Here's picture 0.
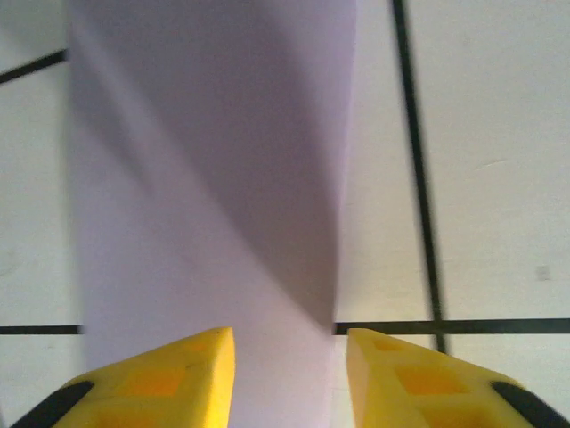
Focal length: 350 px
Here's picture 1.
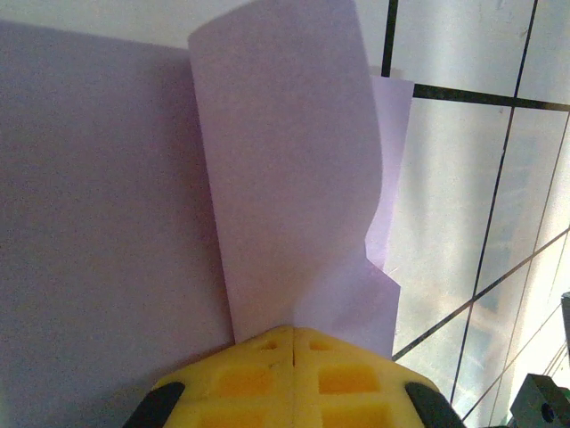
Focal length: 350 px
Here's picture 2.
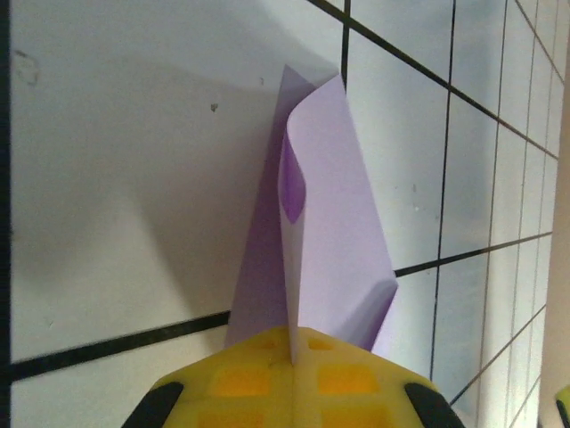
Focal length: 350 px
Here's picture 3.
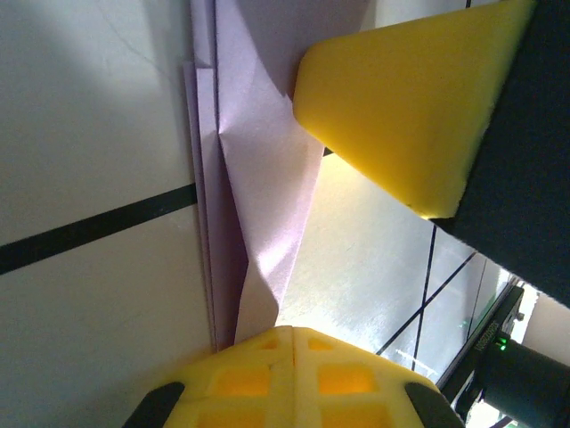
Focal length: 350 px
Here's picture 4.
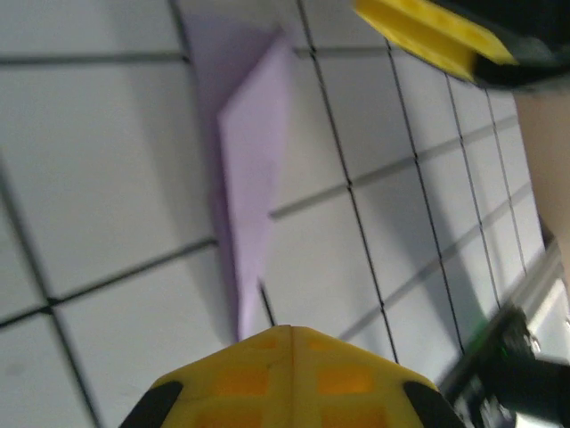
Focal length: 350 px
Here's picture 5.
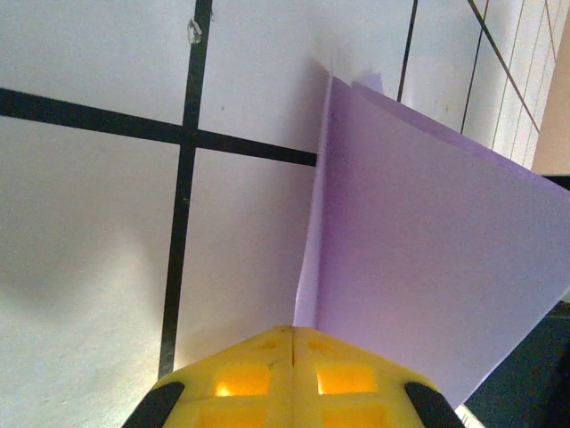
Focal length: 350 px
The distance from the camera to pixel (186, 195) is 0.078m.
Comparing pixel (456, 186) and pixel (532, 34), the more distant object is pixel (532, 34).
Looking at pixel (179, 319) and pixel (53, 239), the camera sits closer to pixel (53, 239).
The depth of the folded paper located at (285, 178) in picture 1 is 0.078m.
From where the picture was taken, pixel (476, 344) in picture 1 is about 0.212m away.
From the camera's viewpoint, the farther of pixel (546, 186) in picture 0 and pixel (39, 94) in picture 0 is pixel (39, 94) in picture 0.
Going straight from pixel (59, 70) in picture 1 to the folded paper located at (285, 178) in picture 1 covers 0.045m.
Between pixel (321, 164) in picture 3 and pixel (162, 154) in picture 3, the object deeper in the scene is pixel (321, 164) in picture 3.
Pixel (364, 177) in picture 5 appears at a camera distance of 0.104m.
